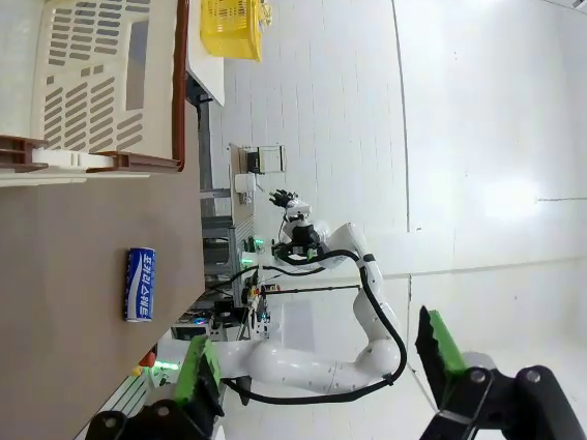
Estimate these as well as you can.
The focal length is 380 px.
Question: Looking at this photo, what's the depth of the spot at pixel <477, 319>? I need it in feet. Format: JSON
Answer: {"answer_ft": 13.6}

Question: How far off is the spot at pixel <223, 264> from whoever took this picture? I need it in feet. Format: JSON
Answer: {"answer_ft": 8.9}

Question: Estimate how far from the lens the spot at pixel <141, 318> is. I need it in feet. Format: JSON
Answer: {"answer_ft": 2.0}

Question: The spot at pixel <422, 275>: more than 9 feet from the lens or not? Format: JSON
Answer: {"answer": true}

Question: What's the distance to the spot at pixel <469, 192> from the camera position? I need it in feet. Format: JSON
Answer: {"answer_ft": 12.9}

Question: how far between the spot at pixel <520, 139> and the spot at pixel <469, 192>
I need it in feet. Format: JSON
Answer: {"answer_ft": 3.0}

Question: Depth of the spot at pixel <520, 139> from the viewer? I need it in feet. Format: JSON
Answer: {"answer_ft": 12.3}

